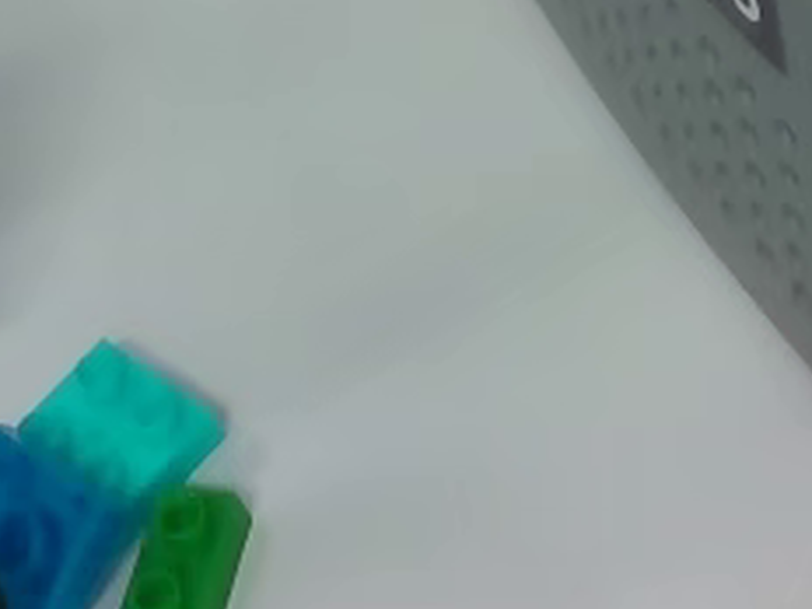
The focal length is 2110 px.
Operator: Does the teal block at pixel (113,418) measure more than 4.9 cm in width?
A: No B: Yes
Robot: A
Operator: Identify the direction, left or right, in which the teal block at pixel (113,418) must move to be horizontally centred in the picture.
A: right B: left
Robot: A
